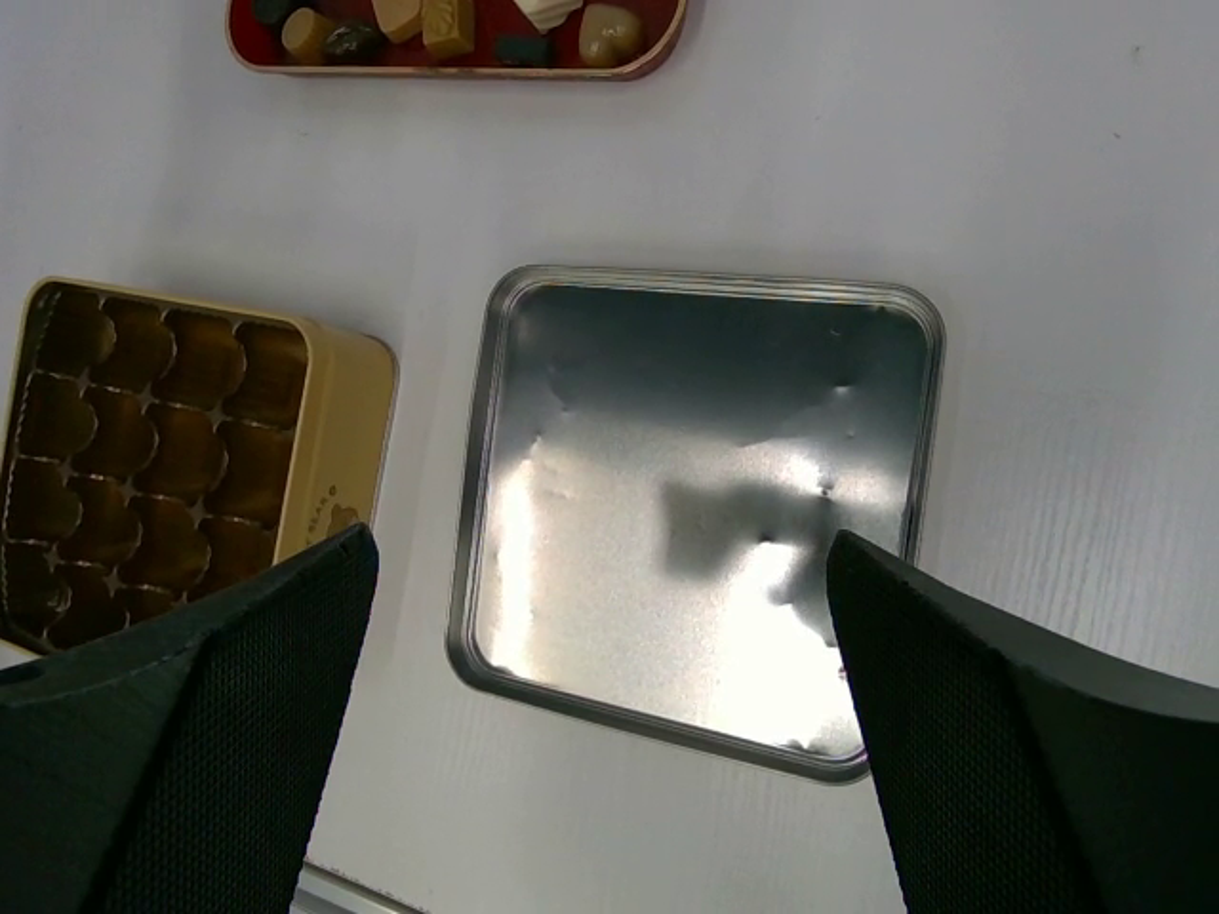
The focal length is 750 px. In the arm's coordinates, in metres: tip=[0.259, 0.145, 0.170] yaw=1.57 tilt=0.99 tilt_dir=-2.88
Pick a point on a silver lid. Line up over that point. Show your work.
Silver lid: at (705, 494)
Where the gripper would land: (746, 526)
Offset right in the image ≈ -0.016 m
Offset up in the image ≈ 0.013 m
Image right, in the arm's axes = (cos(yaw), sin(yaw)) = (cos(1.57), sin(1.57)) = (0.001, 1.000)
Image up, in the arm's axes = (-sin(yaw), cos(yaw)) = (-1.000, 0.001)
Move = offset right · image right + offset up · image up = -0.016 · (0.001, 1.000) + 0.013 · (-1.000, 0.001) = (-0.013, -0.016) m
New position = tip + move = (0.259, 0.145) + (-0.013, -0.016) = (0.246, 0.129) m
Length of the move = √((-0.013)² + (-0.016)²) = 0.021 m
Lined up before moving (within 0.02 m)? 0.021 ≥ 0.02, so no
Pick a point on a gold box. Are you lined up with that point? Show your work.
Gold box: at (170, 457)
Where the gripper would land: (746, 526)
Offset right in the image ≈ -0.250 m
Offset up in the image ≈ 0.027 m
Image right, in the arm's axes = (cos(yaw), sin(yaw)) = (cos(1.57), sin(1.57)) = (0.001, 1.000)
Image up, in the arm's axes = (-sin(yaw), cos(yaw)) = (-1.000, 0.001)
Move = offset right · image right + offset up · image up = -0.250 · (0.001, 1.000) + 0.027 · (-1.000, 0.001) = (-0.027, -0.250) m
New position = tip + move = (0.259, 0.145) + (-0.027, -0.250) = (0.232, -0.105) m
Length of the move = √((-0.027)² + (-0.250)²) = 0.251 m
Lined up (within 0.02 m)? 0.251 ≥ 0.02, so no
